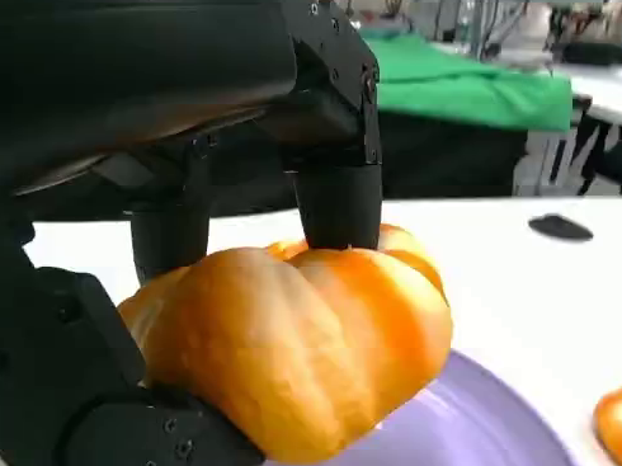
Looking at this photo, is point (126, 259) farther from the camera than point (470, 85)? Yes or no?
no
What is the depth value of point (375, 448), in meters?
0.230
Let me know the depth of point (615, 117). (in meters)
0.765
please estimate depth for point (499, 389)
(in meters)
0.238
